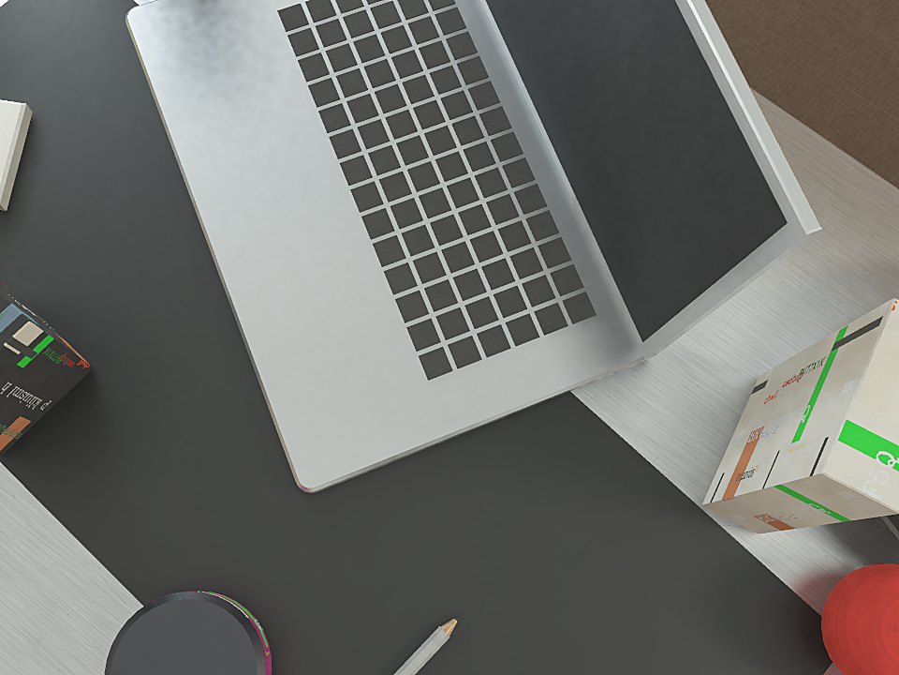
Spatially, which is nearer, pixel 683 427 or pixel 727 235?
pixel 727 235

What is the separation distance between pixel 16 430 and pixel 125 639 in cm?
13.9

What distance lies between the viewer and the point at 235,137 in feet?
2.061

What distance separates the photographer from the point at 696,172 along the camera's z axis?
1.569 ft

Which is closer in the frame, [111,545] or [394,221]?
[111,545]

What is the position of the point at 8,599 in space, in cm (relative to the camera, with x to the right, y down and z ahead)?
(-24.9, 14.8, 56.7)

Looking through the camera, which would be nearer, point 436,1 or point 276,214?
point 276,214

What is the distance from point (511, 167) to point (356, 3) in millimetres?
151

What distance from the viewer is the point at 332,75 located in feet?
2.107

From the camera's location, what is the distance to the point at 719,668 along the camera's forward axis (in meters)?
0.578

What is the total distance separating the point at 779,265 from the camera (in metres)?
0.640

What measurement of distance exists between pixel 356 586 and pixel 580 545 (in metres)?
0.133

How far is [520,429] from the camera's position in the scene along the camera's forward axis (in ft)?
1.986

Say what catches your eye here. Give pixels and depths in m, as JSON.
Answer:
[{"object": "box", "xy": [818, 434], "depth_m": 0.460}]

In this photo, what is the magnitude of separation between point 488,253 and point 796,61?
0.384 meters

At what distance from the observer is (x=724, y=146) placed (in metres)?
0.448

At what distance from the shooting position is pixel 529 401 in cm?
59.8

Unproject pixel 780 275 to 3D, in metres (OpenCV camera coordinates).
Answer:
(0.211, -0.040, 0.639)
